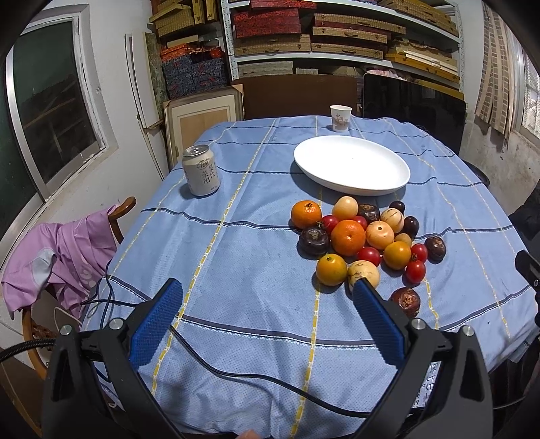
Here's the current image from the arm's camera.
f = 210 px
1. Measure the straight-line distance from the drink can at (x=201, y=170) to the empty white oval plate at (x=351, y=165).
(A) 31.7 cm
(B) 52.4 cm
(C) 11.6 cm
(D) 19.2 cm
A
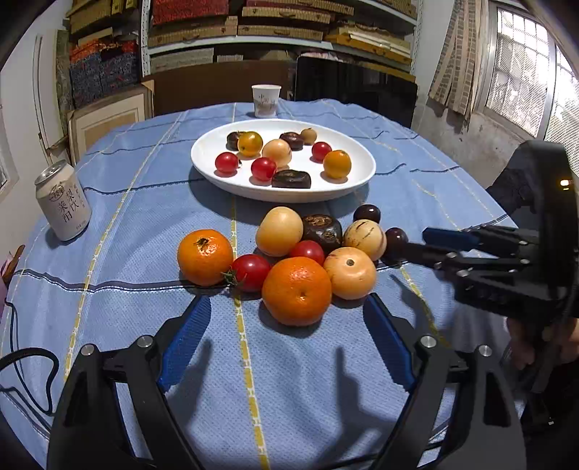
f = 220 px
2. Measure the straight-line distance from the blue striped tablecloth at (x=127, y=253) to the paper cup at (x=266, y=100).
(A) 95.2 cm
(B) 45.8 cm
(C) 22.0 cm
B
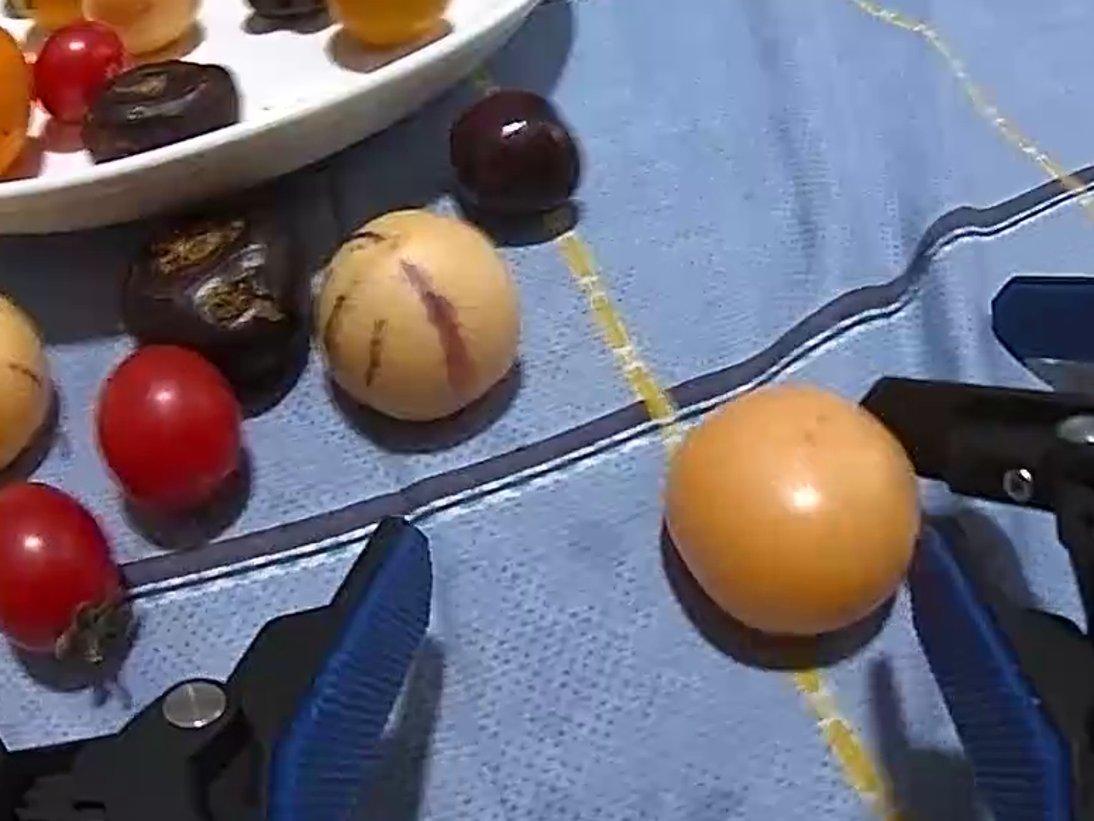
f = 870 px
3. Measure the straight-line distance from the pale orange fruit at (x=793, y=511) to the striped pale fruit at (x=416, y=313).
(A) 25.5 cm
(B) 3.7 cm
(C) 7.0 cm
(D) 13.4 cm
C
